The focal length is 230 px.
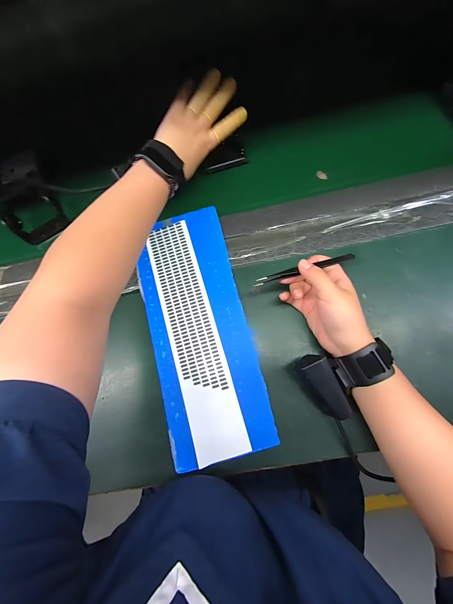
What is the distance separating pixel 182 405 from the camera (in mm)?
291

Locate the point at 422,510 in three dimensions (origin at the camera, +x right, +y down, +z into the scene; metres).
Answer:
(0.185, 0.196, 0.220)

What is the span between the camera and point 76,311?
0.191 m

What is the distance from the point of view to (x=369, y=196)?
13.37 inches

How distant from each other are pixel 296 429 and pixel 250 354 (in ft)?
0.334

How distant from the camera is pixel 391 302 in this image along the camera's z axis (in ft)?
0.994

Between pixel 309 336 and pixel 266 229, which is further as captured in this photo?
pixel 266 229

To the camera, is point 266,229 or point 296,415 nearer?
point 296,415

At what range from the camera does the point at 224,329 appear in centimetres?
30.9

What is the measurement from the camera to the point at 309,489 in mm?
337

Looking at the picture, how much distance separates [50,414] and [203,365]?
0.568ft

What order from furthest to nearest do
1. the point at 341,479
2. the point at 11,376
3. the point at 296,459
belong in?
the point at 341,479 > the point at 296,459 > the point at 11,376

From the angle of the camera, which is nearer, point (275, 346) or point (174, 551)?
point (174, 551)

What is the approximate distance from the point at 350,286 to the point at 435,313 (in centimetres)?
13.3

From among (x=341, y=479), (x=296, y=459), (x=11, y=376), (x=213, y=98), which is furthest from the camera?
(x=341, y=479)

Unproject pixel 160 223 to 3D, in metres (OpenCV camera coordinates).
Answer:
(-0.099, -0.118, 0.349)

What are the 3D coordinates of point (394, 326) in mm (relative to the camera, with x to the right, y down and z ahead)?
(215, 31, 298)

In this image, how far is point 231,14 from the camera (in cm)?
71.5

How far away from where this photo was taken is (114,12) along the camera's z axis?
26.89 inches

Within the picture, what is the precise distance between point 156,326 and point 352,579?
29.3cm

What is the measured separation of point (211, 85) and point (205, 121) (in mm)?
39

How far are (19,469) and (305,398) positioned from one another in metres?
0.263

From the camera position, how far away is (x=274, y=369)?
300mm
